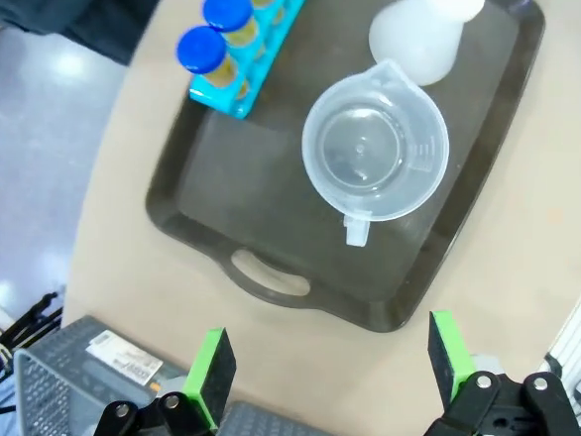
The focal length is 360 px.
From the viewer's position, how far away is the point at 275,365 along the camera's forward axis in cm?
39.2

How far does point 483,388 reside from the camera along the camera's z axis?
0.08m

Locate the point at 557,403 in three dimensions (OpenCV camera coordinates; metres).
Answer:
(0.072, 0.049, 0.068)

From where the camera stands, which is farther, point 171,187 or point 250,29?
point 171,187

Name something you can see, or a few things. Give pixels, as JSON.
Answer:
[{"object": "beaker", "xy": [375, 151]}]

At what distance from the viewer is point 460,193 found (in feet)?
1.05

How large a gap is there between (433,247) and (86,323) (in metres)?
0.41

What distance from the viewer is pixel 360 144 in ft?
1.09

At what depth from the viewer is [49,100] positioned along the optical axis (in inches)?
51.52

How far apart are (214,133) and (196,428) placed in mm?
303

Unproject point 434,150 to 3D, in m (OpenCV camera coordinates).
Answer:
(0.100, -0.048, 0.234)

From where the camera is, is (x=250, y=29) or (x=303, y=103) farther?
(x=303, y=103)

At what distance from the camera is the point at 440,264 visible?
32.0cm

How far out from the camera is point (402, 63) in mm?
279

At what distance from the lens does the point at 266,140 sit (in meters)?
0.34

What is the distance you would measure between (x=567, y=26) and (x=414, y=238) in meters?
0.32

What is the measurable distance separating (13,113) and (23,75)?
0.19m

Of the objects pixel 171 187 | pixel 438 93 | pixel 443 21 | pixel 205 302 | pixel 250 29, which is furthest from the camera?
pixel 205 302
